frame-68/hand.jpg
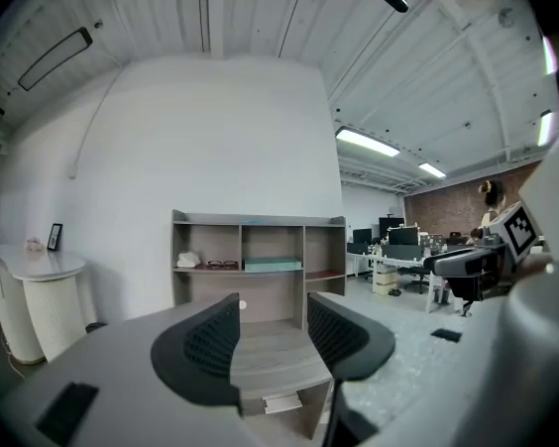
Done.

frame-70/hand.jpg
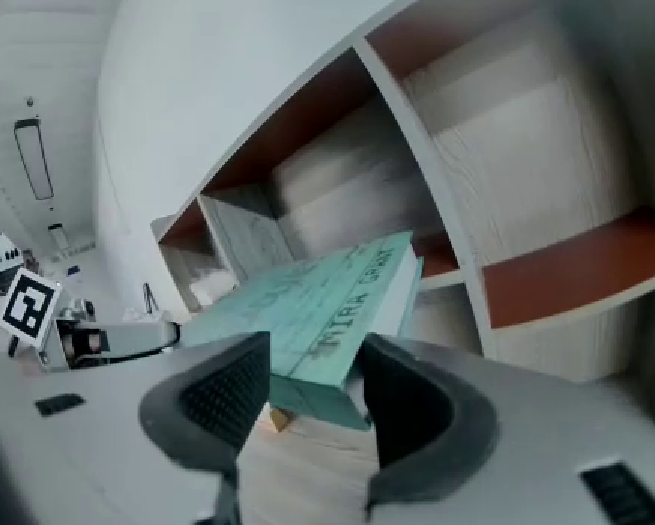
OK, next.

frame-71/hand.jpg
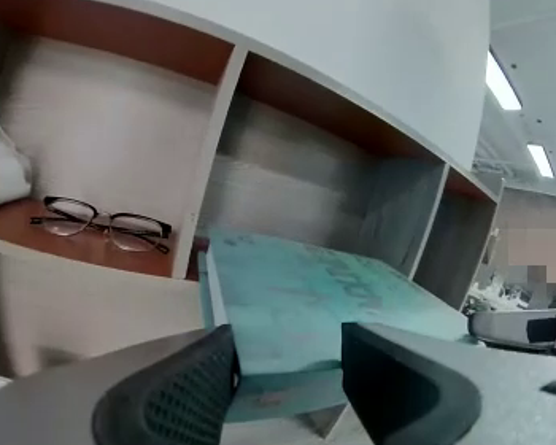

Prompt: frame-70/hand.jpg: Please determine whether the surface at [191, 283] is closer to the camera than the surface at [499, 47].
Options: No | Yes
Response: No

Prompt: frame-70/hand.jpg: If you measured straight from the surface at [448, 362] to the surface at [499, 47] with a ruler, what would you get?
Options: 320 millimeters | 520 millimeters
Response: 320 millimeters

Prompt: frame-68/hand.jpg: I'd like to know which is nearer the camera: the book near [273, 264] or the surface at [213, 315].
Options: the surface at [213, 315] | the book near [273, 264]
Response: the surface at [213, 315]

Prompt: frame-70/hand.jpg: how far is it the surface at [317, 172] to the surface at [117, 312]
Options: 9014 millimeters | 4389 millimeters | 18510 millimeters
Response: 4389 millimeters

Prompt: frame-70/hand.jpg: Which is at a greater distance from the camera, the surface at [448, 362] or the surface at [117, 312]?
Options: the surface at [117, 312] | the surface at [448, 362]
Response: the surface at [117, 312]

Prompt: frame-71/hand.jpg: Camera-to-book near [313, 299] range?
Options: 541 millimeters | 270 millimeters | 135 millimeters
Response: 135 millimeters

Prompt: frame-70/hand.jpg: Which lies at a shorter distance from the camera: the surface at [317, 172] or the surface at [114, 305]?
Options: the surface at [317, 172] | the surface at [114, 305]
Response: the surface at [317, 172]

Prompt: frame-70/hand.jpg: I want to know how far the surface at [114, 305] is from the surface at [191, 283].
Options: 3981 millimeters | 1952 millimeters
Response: 3981 millimeters

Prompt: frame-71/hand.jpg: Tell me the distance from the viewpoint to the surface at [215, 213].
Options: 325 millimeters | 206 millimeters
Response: 325 millimeters

